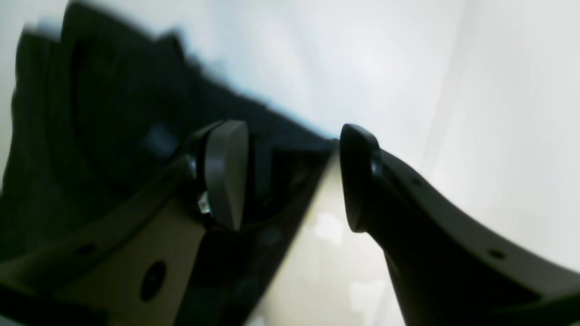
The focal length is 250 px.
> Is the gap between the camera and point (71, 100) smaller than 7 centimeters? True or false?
False.
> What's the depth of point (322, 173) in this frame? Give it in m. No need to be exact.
Approximately 0.15 meters.
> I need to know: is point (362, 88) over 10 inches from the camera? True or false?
False.
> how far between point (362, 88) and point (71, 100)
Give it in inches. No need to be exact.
7 inches
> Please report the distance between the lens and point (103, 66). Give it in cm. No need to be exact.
Approximately 16 centimeters.
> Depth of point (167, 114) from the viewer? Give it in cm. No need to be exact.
Roughly 16 centimeters from the viewpoint.
